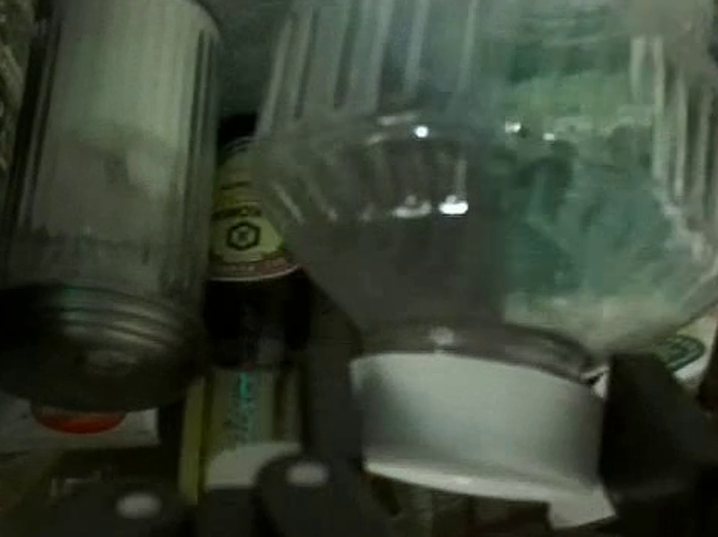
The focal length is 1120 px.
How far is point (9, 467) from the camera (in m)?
0.441
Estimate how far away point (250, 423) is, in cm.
42.6
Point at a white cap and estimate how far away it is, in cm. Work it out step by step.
Location: (481, 427)
Opposite edges: (355, 394), (596, 460)
Apparent size = √((596 - 355)² + (460 - 394)²) = 250 px
Real size ≈ 3.4 cm
Distance from the camera = focal length · real size / apparent size = 1120 · 3.4 / 250 = 15.2 cm
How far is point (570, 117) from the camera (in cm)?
13.8
